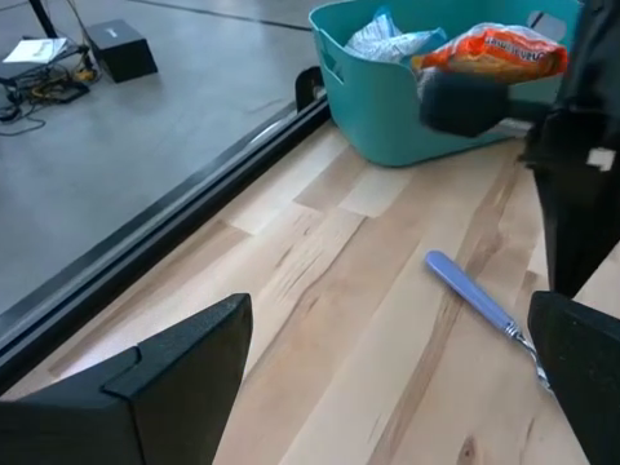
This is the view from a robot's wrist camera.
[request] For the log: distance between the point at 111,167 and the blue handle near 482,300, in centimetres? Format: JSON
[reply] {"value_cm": 216.6}
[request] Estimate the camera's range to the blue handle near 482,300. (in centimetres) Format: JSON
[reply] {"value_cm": 29.2}
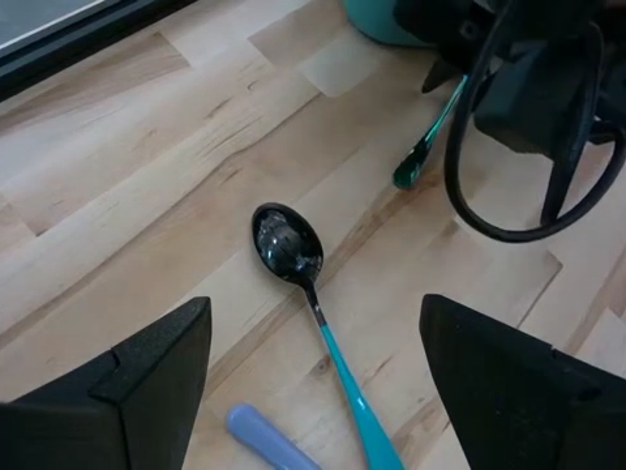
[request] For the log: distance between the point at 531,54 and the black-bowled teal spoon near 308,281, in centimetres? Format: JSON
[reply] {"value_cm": 18.7}
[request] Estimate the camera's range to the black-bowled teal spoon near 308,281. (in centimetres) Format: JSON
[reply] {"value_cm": 27.2}
